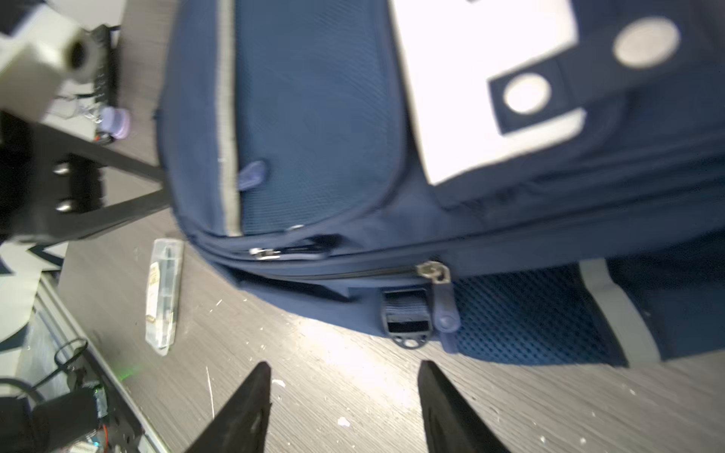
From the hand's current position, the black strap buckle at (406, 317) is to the right.
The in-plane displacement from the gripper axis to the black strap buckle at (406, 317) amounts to 0.036 m to the right and 0.024 m down.
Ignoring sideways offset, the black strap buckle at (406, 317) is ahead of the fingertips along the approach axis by 0.049 m.
